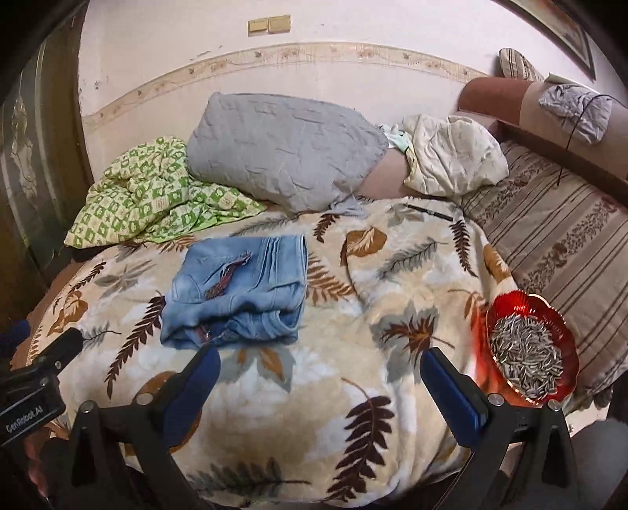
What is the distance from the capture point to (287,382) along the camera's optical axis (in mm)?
276

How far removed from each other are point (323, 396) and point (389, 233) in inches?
16.36

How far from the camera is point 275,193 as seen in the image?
59.4 cm

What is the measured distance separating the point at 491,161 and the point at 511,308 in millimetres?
481

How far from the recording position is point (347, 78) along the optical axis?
0.719 metres

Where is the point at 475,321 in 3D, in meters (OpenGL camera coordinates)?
(0.243, -0.069, -0.310)

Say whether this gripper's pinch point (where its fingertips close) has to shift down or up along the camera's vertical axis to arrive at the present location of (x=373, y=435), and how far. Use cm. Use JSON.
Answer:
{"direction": "down", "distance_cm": 14.0}

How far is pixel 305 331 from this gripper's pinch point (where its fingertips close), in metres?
0.216

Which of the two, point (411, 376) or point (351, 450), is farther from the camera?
point (411, 376)

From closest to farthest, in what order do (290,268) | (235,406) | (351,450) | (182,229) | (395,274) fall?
1. (351,450)
2. (235,406)
3. (290,268)
4. (395,274)
5. (182,229)

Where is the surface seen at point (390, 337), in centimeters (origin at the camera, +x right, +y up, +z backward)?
(9.6, -8.0, -30.5)

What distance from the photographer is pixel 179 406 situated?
2.67 inches

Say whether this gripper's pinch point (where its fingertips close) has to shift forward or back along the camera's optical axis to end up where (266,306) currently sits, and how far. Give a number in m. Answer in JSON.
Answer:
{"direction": "forward", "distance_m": 0.149}

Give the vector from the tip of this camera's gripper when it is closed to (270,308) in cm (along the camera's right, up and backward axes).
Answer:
(-5.8, -0.1, -15.1)

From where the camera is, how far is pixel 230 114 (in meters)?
0.608

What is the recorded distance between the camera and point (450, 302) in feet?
1.176

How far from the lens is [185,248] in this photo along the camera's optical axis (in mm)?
526

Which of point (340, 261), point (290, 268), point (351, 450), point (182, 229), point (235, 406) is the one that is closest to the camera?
point (351, 450)

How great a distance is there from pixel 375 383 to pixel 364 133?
0.651m

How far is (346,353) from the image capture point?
0.308 meters

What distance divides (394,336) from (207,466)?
288mm

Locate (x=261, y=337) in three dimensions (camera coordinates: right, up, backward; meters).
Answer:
(-0.068, -0.073, -0.278)

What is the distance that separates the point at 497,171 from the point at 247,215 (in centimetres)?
74.0

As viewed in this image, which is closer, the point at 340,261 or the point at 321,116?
the point at 340,261

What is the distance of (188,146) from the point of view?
636mm

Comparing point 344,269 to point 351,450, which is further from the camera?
point 344,269

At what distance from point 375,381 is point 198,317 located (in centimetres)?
23.4
